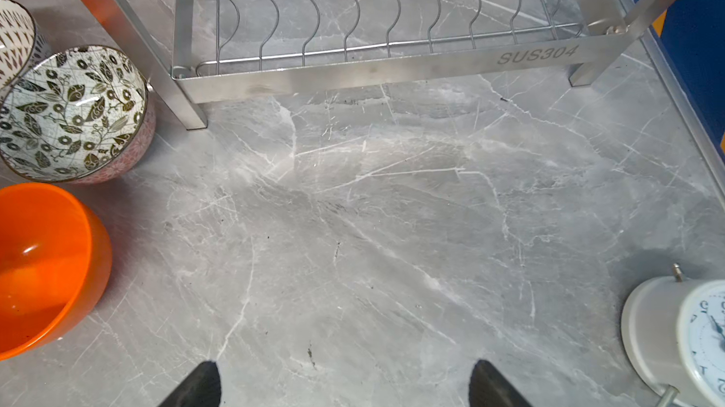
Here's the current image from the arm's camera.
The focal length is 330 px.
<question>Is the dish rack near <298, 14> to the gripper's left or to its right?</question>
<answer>left</answer>
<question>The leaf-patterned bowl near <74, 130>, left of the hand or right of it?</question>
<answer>left</answer>
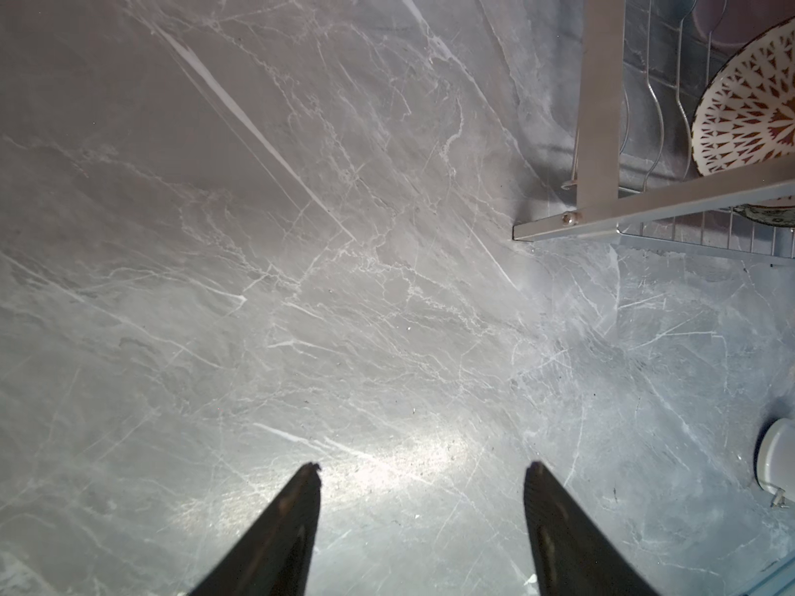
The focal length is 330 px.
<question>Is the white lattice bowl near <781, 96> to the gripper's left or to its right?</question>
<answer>right</answer>
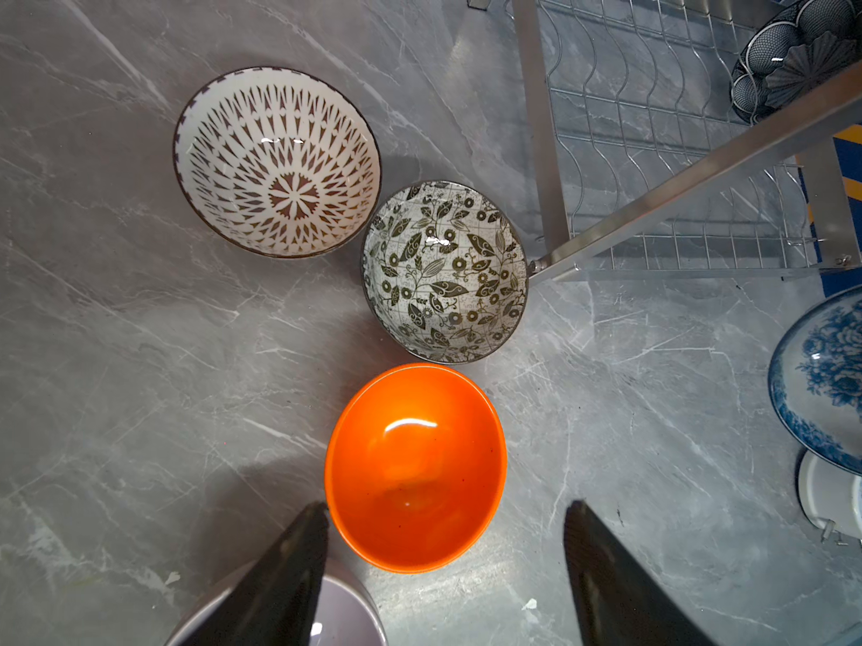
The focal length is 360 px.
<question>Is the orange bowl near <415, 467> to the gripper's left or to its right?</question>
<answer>left</answer>
